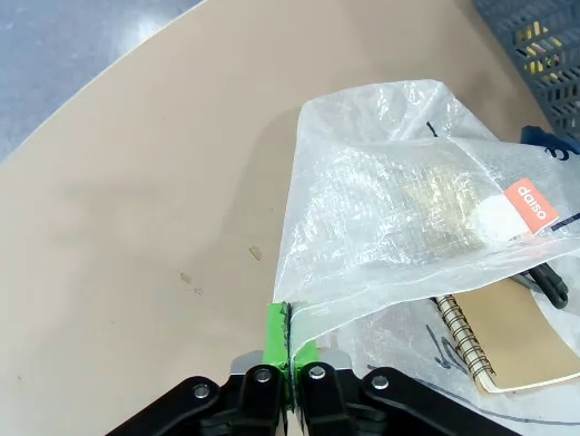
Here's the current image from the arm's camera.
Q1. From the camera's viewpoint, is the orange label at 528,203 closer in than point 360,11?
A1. Yes.

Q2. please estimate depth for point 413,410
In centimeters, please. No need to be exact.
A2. About 9 cm.

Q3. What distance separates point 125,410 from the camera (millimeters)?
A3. I'd estimate 307 mm.

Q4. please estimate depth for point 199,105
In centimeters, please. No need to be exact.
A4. It's roughly 30 cm from the lens.

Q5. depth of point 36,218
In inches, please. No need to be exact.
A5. 11 in from the camera.

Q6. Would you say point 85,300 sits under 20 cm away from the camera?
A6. No.

